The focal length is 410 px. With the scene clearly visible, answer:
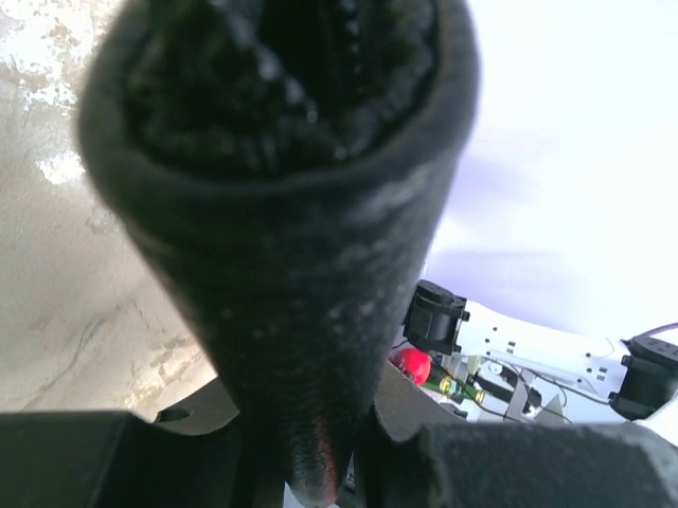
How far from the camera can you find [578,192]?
0.700 metres

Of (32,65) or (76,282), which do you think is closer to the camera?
(32,65)

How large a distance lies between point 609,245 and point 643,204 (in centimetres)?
8.6

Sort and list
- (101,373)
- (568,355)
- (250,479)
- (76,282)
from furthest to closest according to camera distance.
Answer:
(568,355) > (101,373) > (76,282) > (250,479)

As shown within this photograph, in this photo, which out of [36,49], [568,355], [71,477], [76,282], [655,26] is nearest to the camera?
[71,477]

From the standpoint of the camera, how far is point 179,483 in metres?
0.049

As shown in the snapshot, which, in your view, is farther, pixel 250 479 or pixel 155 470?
pixel 250 479

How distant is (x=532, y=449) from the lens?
0.105ft

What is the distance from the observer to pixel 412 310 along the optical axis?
56.6cm

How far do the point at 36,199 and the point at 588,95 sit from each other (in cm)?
71.5

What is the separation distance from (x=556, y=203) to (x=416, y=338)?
1.249 ft

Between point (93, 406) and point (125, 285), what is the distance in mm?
80

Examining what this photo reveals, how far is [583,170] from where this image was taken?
26.85 inches

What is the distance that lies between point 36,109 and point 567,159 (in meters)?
0.721

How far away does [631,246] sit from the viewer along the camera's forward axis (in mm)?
698

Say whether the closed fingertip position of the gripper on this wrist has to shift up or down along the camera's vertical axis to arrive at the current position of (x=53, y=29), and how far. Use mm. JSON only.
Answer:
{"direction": "up", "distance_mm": 128}

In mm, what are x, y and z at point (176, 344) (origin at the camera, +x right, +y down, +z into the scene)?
(-128, 66, 310)

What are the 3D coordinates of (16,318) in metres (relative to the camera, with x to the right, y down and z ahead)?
(-0.165, 0.030, 0.204)

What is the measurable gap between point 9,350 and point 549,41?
0.740 metres

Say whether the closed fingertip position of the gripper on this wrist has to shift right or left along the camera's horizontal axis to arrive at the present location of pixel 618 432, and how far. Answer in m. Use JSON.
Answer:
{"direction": "right", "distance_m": 0.030}

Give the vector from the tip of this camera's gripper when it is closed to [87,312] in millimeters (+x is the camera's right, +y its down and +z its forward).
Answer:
(-142, 8, 89)

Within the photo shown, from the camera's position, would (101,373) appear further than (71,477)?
Yes

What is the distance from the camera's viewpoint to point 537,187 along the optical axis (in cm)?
72.9

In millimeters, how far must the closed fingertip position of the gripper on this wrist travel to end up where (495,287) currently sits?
784

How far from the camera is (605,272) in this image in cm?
74.1

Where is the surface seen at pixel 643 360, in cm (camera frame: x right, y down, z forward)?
(34.0, 11.8, 46.6)

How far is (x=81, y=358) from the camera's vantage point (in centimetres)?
24.2
